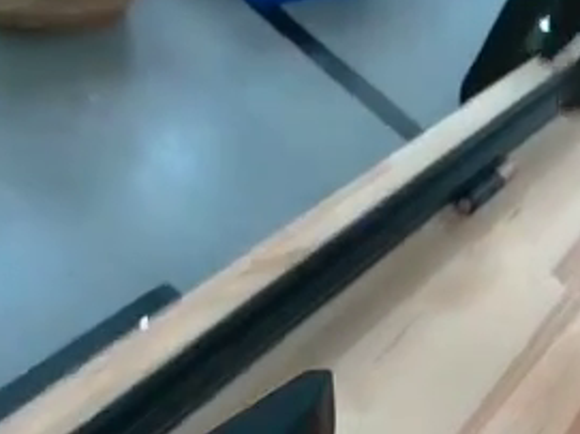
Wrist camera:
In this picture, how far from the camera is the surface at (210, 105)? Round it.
160 centimeters.
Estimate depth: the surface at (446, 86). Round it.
179 centimeters.
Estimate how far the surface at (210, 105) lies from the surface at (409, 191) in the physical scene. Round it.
127 centimeters.
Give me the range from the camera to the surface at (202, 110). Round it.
159 centimeters.
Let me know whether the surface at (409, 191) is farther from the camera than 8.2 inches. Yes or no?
Yes.
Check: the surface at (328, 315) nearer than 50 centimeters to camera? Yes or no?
Yes.
